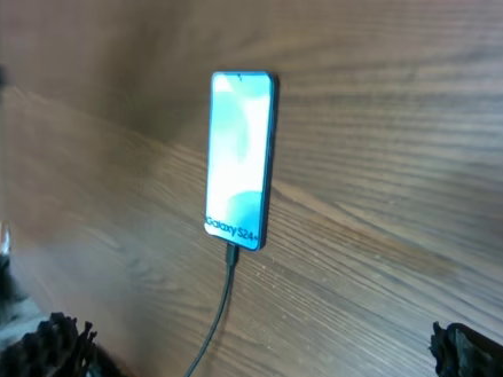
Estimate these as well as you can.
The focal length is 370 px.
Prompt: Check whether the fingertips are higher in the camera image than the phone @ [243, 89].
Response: No.

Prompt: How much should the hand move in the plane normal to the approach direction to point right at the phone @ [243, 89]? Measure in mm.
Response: You'd move 25 mm to the left and 27 mm up.

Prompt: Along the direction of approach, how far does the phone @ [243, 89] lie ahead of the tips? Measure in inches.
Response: 10.5 in in the pointing direction.

